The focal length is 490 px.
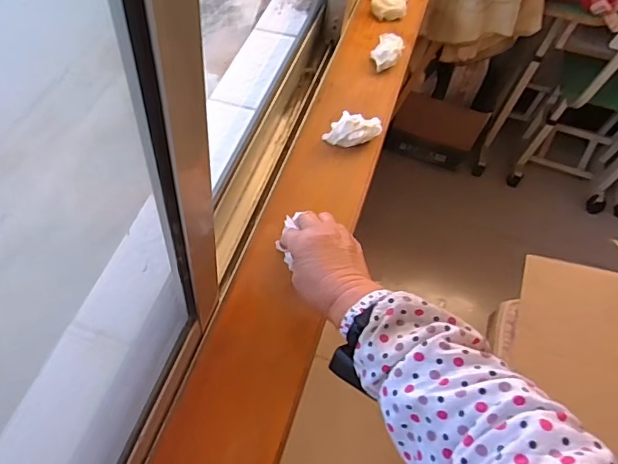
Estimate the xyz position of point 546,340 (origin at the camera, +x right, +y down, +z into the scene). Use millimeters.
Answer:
(389, 180, 878)

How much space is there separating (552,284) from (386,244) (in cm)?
102.4

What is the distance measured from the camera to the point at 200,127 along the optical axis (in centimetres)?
31.2

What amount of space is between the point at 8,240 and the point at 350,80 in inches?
46.58

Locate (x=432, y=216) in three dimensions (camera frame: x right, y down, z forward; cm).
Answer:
(44.8, -6.1, 192.2)

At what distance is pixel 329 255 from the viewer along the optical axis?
0.50m

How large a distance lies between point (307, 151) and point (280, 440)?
1.242ft

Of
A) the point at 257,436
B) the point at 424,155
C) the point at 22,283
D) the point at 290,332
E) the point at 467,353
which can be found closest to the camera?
the point at 467,353

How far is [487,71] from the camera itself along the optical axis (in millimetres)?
1640

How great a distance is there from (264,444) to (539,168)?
5.633 feet

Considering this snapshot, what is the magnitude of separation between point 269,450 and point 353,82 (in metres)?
0.55

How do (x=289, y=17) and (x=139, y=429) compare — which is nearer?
(x=139, y=429)

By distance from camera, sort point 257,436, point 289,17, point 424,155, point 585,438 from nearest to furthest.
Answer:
point 585,438 < point 257,436 < point 289,17 < point 424,155

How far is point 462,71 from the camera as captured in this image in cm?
166.0

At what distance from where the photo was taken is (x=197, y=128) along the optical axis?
310mm

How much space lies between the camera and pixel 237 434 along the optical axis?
18.86 inches

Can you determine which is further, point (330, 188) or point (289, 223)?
point (330, 188)

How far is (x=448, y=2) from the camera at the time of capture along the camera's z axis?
119.1cm

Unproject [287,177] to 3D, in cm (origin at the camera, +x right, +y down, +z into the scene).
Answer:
(-3.3, -7.4, 66.3)

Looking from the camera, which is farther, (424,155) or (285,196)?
(424,155)

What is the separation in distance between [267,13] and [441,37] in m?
0.51

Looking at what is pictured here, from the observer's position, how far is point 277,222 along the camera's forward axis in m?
0.62

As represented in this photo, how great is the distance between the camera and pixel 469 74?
1657 millimetres
